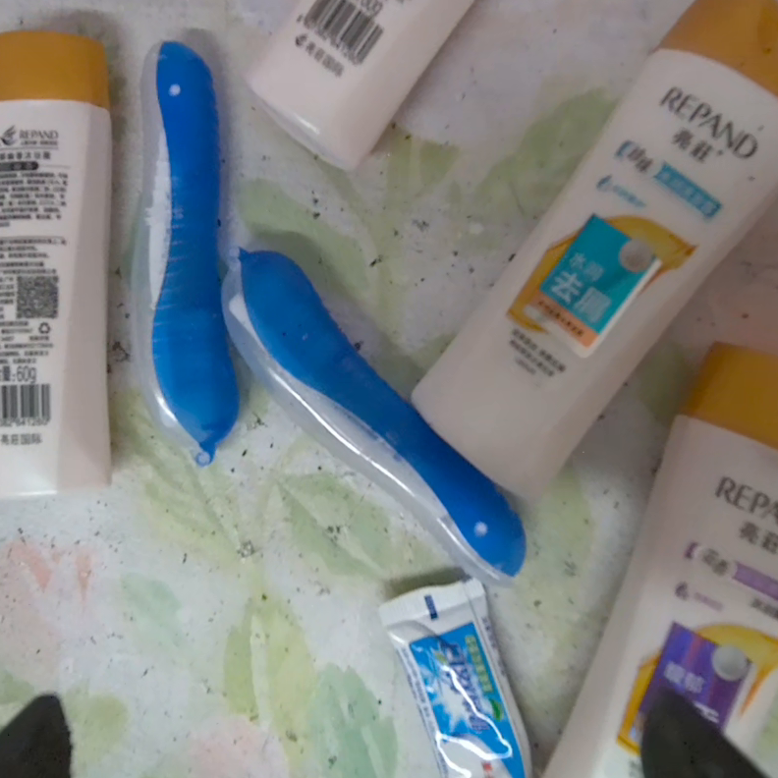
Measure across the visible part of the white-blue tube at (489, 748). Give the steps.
Physical span ≈ 2.4 cm
Edges: (439, 763), (526, 737)
Apparent span = √((526 − 439)² + (763 − 737)²) = 91 px
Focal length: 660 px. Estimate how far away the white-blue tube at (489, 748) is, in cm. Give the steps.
Distance from the camera = focal length × physical span ÷ apparent span = 660 × 2.4 ÷ 91 = 17.4 cm
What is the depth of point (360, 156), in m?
0.168
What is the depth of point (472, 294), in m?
0.181
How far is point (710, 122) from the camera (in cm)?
14.8
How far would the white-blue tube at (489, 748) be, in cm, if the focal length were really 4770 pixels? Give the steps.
Distance from the camera = focal length × physical span ÷ apparent span = 4770 × 2.4 ÷ 91 = 125.8 cm
